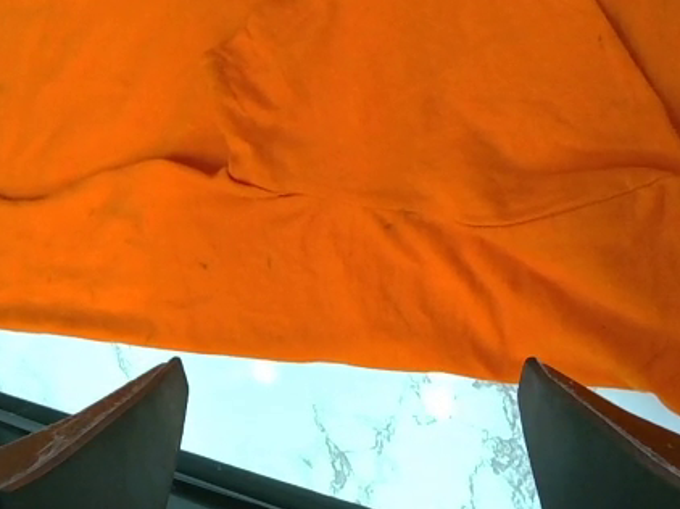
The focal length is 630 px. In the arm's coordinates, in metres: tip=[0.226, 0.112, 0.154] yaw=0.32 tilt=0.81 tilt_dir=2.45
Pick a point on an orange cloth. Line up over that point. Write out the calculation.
Orange cloth: at (469, 140)
Going straight down, the gripper lands at: (511, 281)
Error right in the image ≈ -0.019 m
Error up in the image ≈ 0.058 m
Image right, in the arm's axes = (cos(yaw), sin(yaw)) = (cos(0.32), sin(0.32)) = (0.949, 0.315)
Image up, in the arm's axes = (-sin(yaw), cos(yaw)) = (-0.315, 0.949)
Move = error right * image right + error up * image up = -0.019 * (0.949, 0.315) + 0.058 * (-0.315, 0.949) = (-0.036, 0.049) m
New position = tip + move = (0.226, 0.112) + (-0.036, 0.049) = (0.190, 0.161) m
Distance to move = sqrt((-0.036)^2 + 0.049^2) = 0.061 m
Lined up before moving (within 0.02 m)? 0.061 >= 0.02, so no
